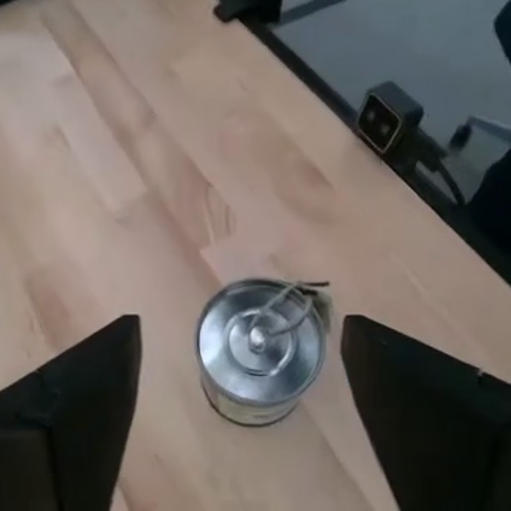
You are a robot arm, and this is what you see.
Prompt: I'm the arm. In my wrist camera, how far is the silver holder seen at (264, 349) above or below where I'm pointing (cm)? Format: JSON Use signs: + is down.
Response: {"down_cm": 8.2}

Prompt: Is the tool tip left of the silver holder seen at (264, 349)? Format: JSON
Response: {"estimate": true}

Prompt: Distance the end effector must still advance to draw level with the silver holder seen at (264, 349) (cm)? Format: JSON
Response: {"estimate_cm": 13.1}

